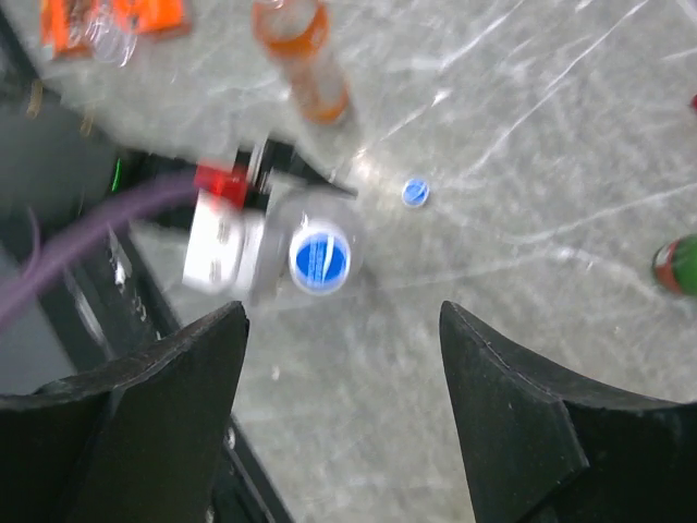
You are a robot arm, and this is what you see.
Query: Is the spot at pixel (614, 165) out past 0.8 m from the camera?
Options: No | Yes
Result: No
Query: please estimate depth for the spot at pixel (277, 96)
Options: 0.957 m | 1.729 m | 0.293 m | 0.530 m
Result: 0.530 m
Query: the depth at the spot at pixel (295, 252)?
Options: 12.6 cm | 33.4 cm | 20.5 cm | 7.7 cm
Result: 20.5 cm
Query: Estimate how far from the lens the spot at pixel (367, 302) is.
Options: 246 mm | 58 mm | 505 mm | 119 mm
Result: 505 mm
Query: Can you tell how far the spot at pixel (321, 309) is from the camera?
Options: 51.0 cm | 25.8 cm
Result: 51.0 cm
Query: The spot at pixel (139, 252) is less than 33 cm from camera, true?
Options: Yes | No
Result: No
